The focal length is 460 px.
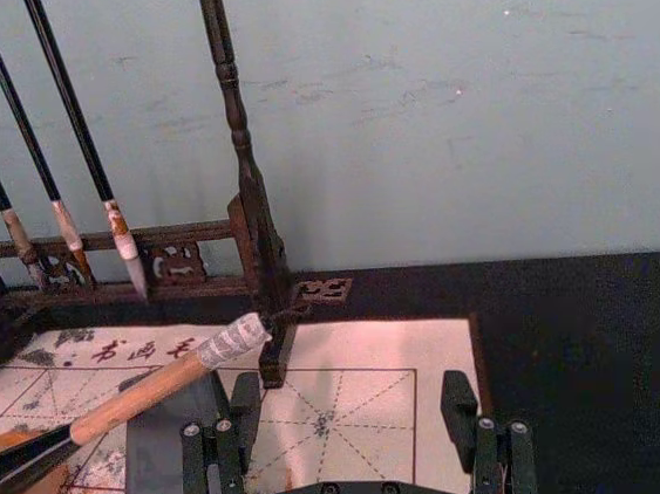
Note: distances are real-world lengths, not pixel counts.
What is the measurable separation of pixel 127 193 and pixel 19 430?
22.8cm

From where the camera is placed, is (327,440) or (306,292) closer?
(327,440)

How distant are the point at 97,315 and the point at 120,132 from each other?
0.575 feet

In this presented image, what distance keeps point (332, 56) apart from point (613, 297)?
0.286 meters

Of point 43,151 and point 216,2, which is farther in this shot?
point 43,151

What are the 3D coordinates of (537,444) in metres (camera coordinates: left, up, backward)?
(-0.113, -0.108, -0.251)

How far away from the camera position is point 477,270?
0.411 m

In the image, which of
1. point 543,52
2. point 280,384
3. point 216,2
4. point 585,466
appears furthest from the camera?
point 543,52

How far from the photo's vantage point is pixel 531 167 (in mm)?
382

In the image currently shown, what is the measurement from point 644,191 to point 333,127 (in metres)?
0.262

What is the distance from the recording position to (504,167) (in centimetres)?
38.6

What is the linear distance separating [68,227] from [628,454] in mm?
372

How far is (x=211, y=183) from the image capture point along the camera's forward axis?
0.439 m

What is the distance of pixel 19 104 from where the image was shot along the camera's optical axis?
0.292 m

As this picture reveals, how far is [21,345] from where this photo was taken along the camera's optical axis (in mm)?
407

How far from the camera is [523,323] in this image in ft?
1.108

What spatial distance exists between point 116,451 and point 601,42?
437 millimetres

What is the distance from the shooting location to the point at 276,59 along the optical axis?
374 mm

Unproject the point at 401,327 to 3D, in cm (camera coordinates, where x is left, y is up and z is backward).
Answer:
(-5.5, -6.2, -35.6)

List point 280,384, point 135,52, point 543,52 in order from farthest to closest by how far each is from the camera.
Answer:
point 135,52
point 543,52
point 280,384

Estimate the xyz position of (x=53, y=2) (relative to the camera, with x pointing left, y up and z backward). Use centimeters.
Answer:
(23.2, 20.5, -38.1)

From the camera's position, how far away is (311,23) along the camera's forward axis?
0.357 metres
